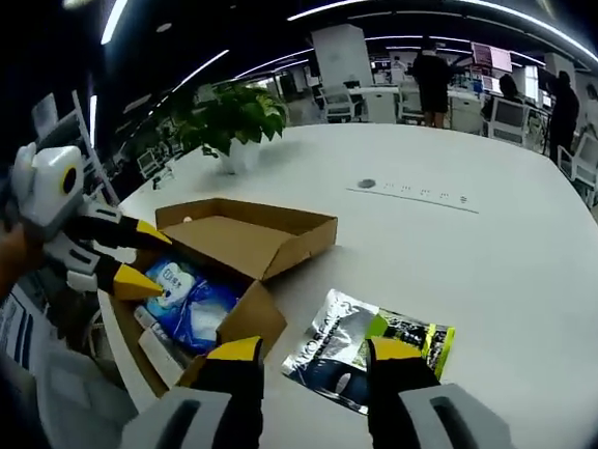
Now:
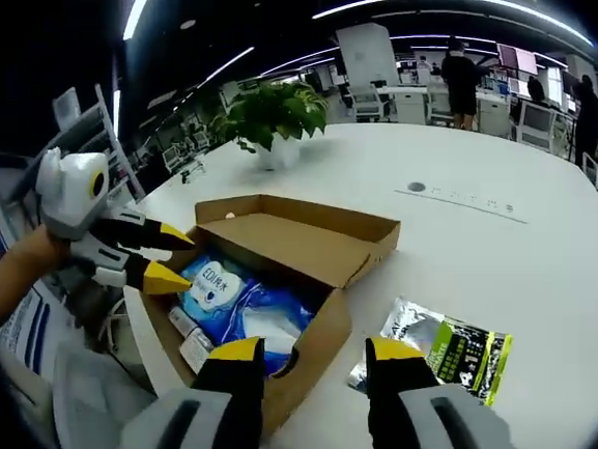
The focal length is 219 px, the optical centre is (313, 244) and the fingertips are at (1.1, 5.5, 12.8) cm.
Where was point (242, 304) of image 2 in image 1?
[191, 299]
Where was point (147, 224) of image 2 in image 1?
[123, 222]
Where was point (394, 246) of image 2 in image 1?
[332, 241]
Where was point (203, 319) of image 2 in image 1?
[161, 315]
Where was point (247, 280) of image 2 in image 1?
[196, 278]
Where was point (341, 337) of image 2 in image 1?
[275, 329]
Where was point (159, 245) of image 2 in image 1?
[136, 244]
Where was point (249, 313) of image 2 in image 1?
[196, 307]
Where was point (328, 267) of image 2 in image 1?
[256, 262]
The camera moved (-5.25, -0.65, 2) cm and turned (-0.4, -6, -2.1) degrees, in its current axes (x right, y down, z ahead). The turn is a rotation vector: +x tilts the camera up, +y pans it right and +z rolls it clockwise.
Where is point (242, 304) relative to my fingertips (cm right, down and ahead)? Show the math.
In image 1: (191, 299)
Lens distortion: too large to triangulate
Estimated depth: about 25.2 cm
Right of the camera: about -8.7 cm
Down from the camera: about 7.4 cm
Offset = (right, down, depth) - fingertips = (-8.7, 7.4, 25.2) - (1.1, 5.5, 12.8) = (-9.8, 1.9, 12.4) cm
If I closed now, would that point be between the fingertips? no
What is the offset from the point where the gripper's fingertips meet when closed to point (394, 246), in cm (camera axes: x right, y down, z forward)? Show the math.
In image 1: (332, 241)
Lens distortion: too large to triangulate
Estimated depth: about 29.0 cm
Right of the camera: about 11.2 cm
Down from the camera: about 0.3 cm
Offset = (right, down, depth) - fingertips = (11.2, 0.3, 29.0) - (1.1, 5.5, 12.8) = (10.1, -5.2, 16.2) cm
If I closed now, would that point be between the fingertips? no
